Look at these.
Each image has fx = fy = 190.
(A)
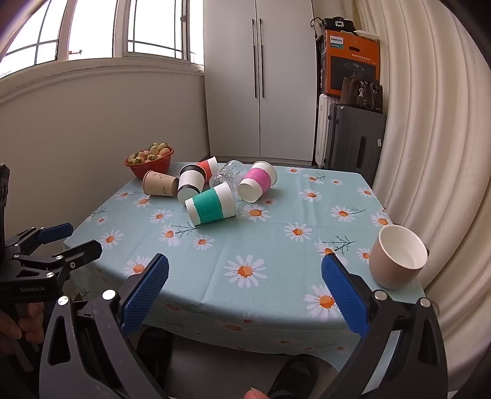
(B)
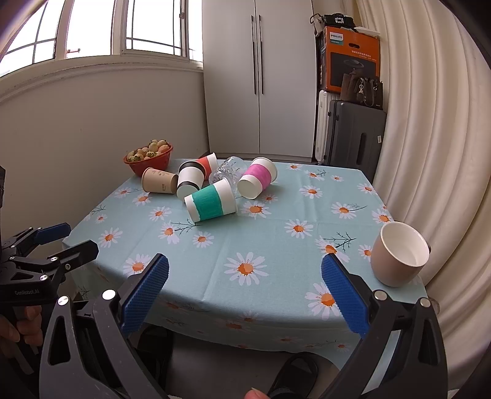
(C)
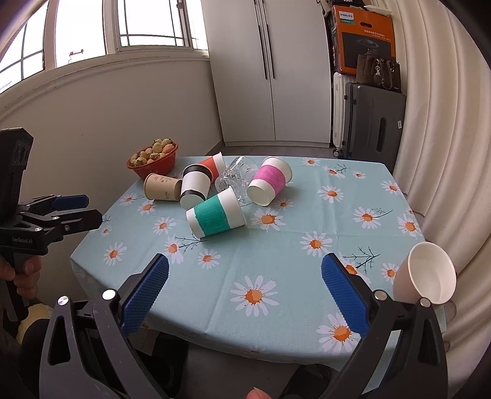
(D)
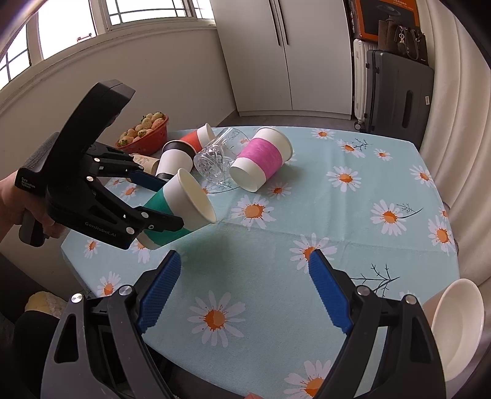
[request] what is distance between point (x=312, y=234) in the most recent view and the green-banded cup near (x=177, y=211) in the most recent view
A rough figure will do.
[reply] 16 cm
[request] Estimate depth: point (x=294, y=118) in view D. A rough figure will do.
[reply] 141 cm
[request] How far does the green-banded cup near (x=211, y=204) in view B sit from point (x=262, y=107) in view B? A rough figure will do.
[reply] 146 cm
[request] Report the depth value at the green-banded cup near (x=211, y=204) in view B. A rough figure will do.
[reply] 35 cm
